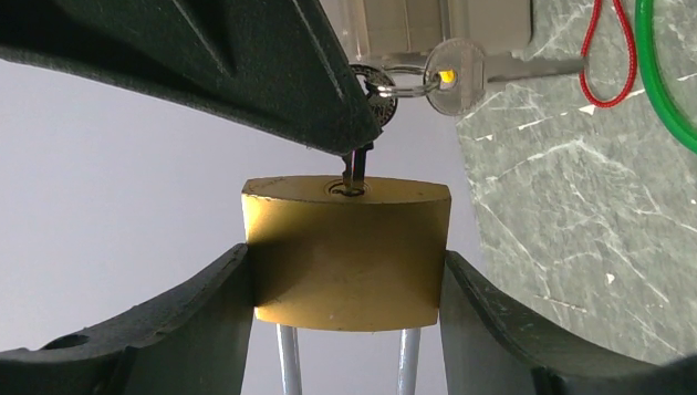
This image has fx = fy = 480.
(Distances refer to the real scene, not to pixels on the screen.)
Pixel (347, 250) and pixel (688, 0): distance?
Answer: 37.8 cm
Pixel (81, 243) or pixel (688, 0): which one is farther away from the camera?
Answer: Pixel (81, 243)
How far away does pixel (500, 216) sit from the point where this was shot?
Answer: 67.6 cm
